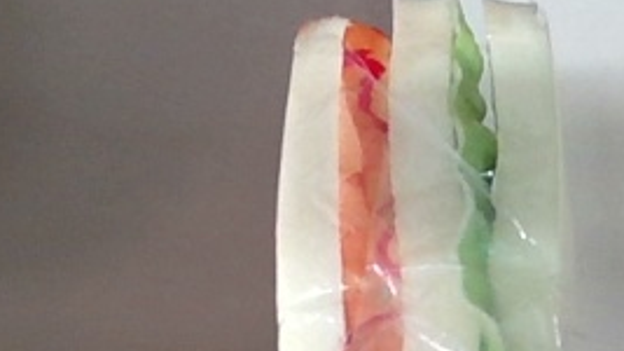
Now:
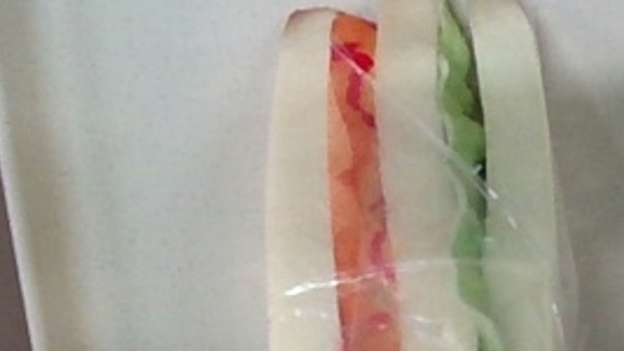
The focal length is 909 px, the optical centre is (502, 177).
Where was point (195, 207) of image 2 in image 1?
hidden
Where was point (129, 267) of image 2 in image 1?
hidden
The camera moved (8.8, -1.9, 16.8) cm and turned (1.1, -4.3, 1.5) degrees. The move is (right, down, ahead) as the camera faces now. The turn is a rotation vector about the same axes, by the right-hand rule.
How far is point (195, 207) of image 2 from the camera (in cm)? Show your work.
Same point in image 1: hidden, so can't triangulate
Depth ≈ 19.7 cm
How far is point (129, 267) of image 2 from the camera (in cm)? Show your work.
Same point in image 1: hidden, so can't triangulate
Depth ≈ 20.2 cm
